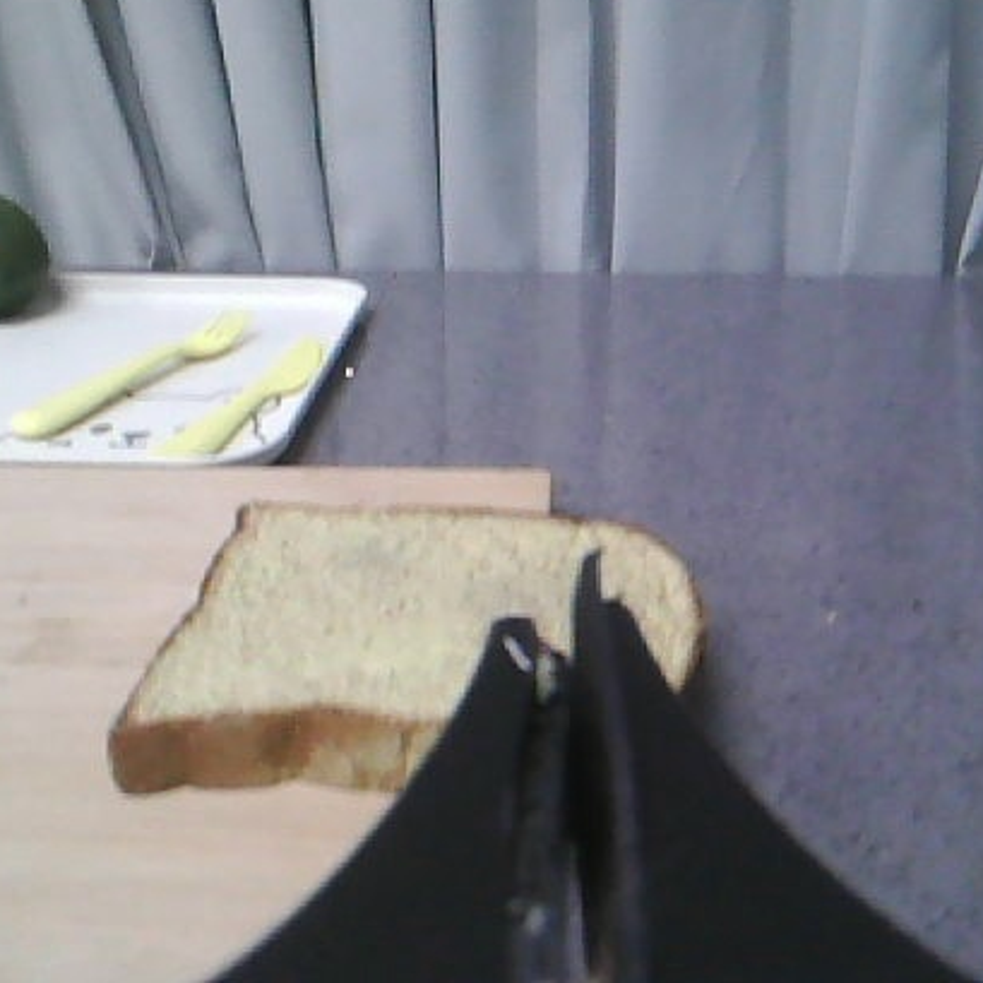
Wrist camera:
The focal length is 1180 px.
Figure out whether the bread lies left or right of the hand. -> Left
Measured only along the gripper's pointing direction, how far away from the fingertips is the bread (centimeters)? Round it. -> 16 cm
